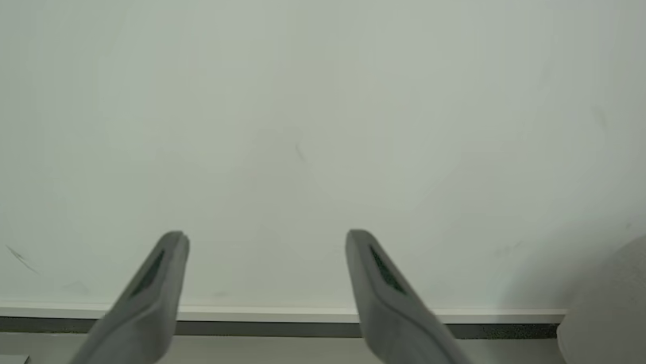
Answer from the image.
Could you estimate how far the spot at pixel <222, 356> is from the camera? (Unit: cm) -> 67.2
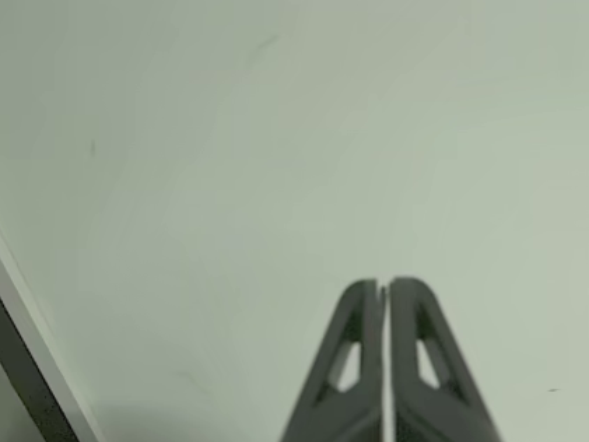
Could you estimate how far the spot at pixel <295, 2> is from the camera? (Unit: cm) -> 54.4
